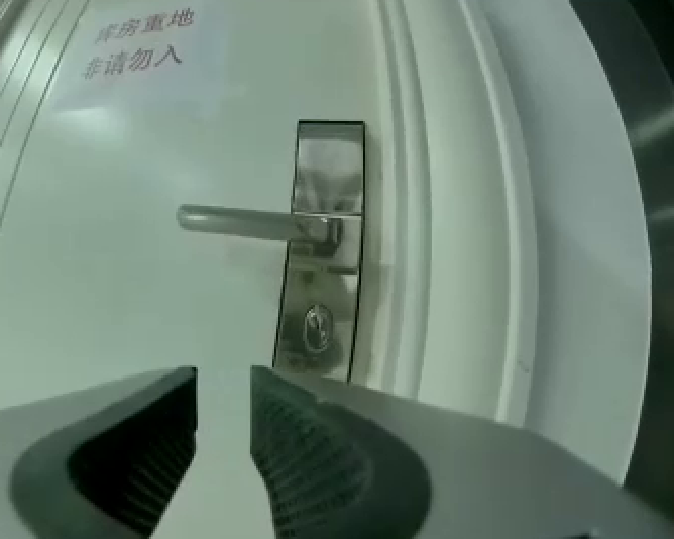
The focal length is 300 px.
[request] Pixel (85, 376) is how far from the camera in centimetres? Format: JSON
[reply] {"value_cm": 27.0}
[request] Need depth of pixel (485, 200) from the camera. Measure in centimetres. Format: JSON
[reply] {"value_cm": 27.5}
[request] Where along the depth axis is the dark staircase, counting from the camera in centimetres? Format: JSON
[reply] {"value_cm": null}
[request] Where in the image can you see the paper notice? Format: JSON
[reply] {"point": [146, 45]}
